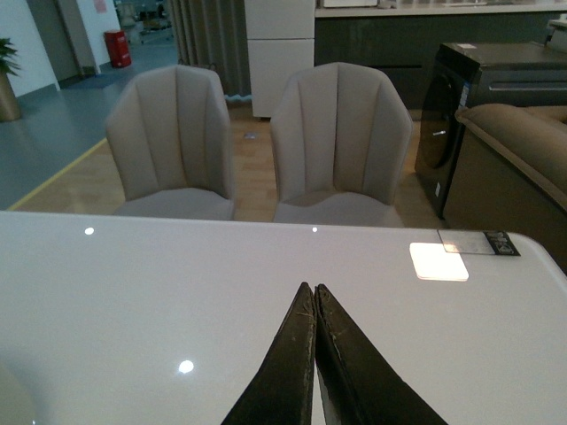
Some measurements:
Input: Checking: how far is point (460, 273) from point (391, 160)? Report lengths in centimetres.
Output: 57.2cm.
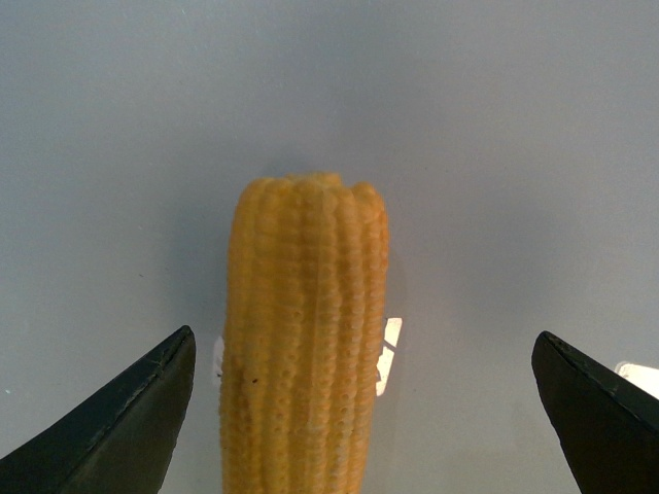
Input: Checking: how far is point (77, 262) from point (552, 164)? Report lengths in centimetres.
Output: 19.1cm.
